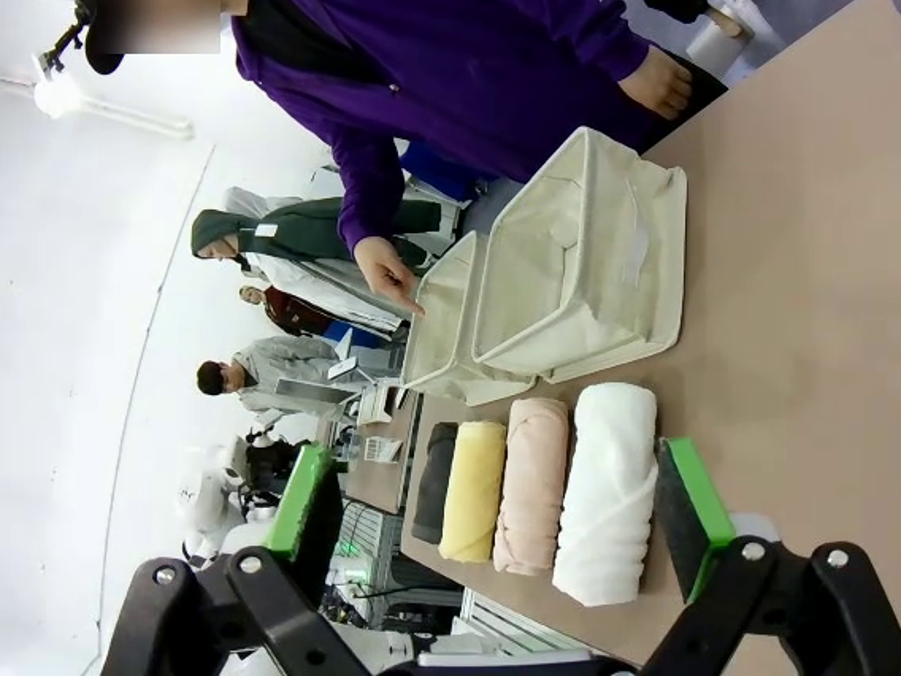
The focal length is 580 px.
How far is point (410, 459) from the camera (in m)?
1.96
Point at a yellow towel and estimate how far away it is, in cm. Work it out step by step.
Location: (470, 505)
Edges: (464, 560), (482, 423)
Apparent span = sqrt((482 - 464)**2 + (560 - 423)**2) = 138 px
True span ~ 20.7 cm
Depth = focal length * true span / apparent span = 580 * 20.7 / 138 = 87.0 cm
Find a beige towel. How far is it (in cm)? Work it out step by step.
Location: (536, 429)
Edges: (522, 574), (543, 399)
Apparent span = sqrt((543 - 522)**2 + (574 - 399)**2) = 176 px
True span ~ 21.3 cm
Depth = focal length * true span / apparent span = 580 * 21.3 / 176 = 70.2 cm
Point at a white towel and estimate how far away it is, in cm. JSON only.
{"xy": [611, 481], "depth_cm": 50.4}
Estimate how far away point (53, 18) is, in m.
3.02
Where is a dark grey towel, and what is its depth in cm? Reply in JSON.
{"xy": [435, 462], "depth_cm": 94.6}
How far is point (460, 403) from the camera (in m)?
1.10
